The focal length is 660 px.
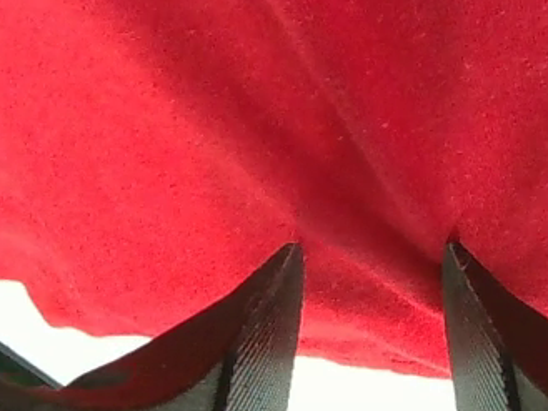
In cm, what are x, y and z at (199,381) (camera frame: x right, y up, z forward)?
(-0.8, -1.9, 7.5)

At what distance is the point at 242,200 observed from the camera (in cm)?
14.7

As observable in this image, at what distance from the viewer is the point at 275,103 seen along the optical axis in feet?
0.413

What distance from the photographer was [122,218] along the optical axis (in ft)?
0.536

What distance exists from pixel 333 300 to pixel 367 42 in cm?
7.1

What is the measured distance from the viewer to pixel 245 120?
129 millimetres

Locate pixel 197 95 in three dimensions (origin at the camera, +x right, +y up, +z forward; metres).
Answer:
(-0.014, 0.021, 0.126)

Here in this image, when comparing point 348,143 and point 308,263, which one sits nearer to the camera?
point 348,143

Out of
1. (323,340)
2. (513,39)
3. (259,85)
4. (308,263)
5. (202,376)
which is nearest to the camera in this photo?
(202,376)

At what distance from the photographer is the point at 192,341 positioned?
9.2cm

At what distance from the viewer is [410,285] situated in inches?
5.81

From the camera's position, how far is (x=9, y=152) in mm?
156

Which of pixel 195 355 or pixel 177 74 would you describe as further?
pixel 177 74

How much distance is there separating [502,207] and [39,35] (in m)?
0.096

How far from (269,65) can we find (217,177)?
0.107 ft

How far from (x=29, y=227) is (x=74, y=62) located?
6.1cm

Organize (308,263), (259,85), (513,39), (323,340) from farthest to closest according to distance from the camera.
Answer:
1. (323,340)
2. (308,263)
3. (259,85)
4. (513,39)

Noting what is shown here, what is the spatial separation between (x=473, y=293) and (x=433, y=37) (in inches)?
1.71

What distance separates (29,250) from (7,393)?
0.155 metres

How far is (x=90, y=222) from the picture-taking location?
0.165 m

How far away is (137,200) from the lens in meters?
0.158

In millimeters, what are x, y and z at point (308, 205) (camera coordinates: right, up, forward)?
(8, 0, 137)

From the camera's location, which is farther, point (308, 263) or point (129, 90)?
point (308, 263)
